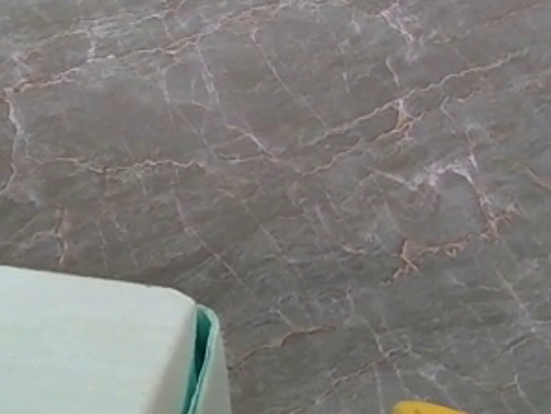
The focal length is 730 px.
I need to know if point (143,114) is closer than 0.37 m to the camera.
Yes

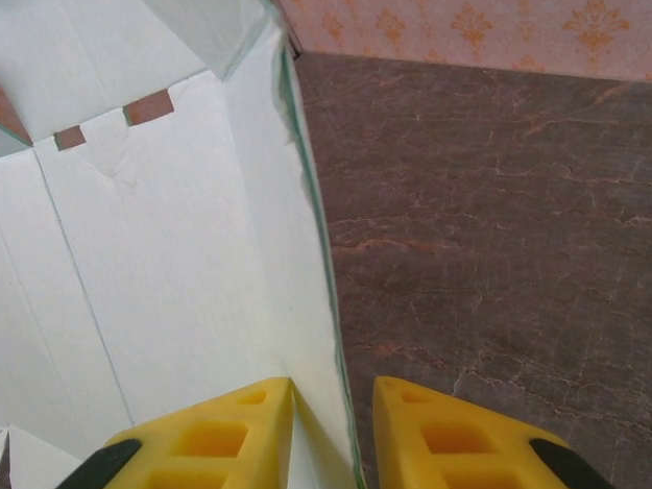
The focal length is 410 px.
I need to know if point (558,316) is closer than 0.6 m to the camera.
Yes

